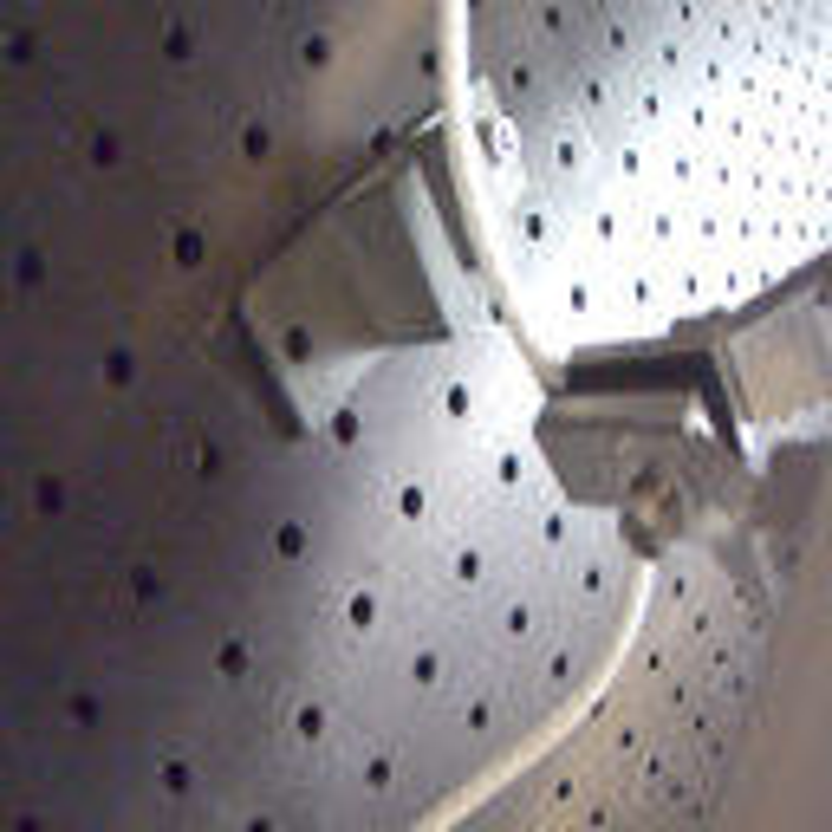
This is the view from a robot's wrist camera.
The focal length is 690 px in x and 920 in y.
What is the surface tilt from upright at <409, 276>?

1 degree.

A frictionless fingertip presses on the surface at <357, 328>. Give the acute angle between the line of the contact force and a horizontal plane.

89 degrees.

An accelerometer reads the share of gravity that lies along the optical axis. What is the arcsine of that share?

54 degrees.

